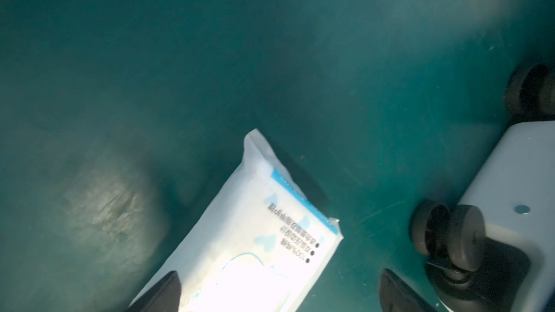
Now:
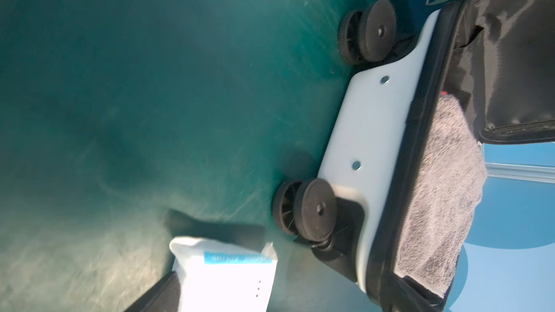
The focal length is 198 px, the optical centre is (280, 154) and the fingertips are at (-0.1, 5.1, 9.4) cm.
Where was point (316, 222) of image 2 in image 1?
[470, 248]
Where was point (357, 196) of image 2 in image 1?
[523, 242]
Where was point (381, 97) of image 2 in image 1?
out of view
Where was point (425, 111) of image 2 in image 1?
out of view
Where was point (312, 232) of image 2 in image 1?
[466, 257]
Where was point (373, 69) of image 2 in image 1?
[549, 121]
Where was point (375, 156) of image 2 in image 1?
[551, 207]
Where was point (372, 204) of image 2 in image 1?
[549, 256]
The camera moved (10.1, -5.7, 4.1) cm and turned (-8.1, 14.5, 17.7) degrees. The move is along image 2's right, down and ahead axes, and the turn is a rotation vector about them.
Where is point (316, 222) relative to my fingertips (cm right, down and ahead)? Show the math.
Match in image 1: (470, 248)
Lens distortion: small
Corrected for the turn = (470, 248) rotated by (8.1, -14.5, -17.7) degrees = (398, 161)
Disparity in x = 398 - 316 = 82 px
Pixels from centre = 398 - 280 = 118 px
Depth = (focal length * move right - pixels from centre * move ahead) / disparity = (198 * 10.1 - 118 * 4.1) / 82 = (1999.8 - 483.8) / 82 = 1516 / 82 = 18.5 cm
Right of the camera: about 3.4 cm
Down from the camera: about 5.9 cm
From the fingertips = (right, down, depth) - fingertips = (3.4, 5.9, 18.5) - (-0.1, 5.1, 9.4) = (3.5, 0.8, 9.1) cm
Would closing now pinch that exact spot? no
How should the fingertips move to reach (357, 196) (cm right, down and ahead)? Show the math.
Match in image 1: (523, 242)
Lens distortion: small
Corrected for the turn = (523, 242) rotated by (8.1, -14.5, -17.7) degrees = (429, 144)
Disparity in x = 429 - 357 = 72 px
Pixels from centre = 429 - 280 = 149 px
Depth = (focal length * move right - pixels from centre * move ahead) / disparity = (198 * 10.1 - 149 * 4.1) / 72 = (1999.8 - 610.9) / 72 = 1388.9 / 72 = 19.3 cm
Right of the camera: about 7.6 cm
Down from the camera: about 3.9 cm
From the fingertips = (right, down, depth) - fingertips = (7.6, 3.9, 19.3) - (-0.1, 5.1, 9.4) = (7.7, -1.2, 9.9) cm
Would closing now pinch that exact spot? no
